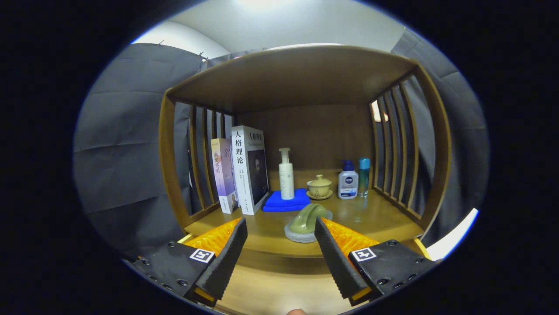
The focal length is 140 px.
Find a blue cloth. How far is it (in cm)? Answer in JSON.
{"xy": [276, 204], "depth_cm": 38.4}
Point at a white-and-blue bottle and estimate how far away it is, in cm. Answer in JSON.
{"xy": [348, 178], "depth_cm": 39.8}
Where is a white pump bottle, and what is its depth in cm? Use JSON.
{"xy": [286, 166], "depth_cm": 43.2}
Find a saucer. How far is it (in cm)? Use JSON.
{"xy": [329, 195], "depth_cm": 43.1}
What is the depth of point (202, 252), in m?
0.062
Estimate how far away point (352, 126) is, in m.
0.465
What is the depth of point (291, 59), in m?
0.191
